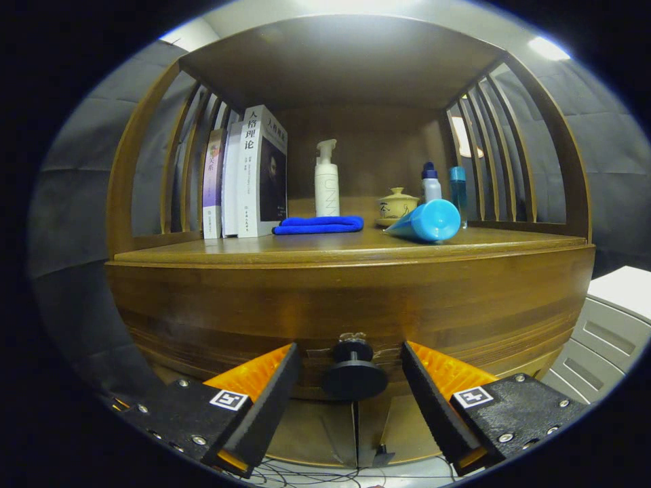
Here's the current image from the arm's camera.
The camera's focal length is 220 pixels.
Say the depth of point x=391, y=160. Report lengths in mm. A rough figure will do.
It's 458 millimetres away.
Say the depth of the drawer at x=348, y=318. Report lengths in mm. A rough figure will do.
It's 134 millimetres away.
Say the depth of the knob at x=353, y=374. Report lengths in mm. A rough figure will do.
It's 104 millimetres away.
